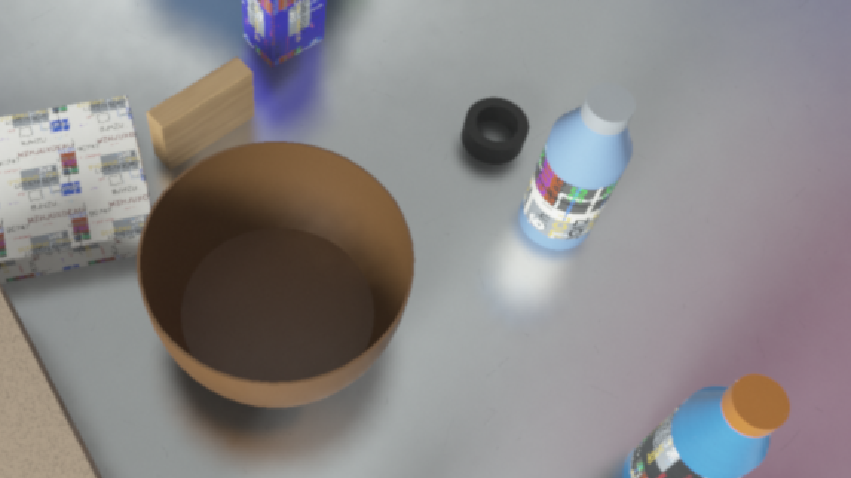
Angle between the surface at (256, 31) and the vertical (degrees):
0
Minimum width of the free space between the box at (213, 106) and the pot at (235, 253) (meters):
0.06
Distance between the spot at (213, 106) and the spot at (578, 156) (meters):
0.25
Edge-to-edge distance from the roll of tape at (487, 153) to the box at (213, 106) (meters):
0.16
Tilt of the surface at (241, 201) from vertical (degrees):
16
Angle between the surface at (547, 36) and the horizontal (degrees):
0
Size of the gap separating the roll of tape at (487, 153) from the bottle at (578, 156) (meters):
0.03
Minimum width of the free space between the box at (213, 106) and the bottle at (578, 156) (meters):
0.21
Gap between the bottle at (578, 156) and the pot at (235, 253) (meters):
0.10
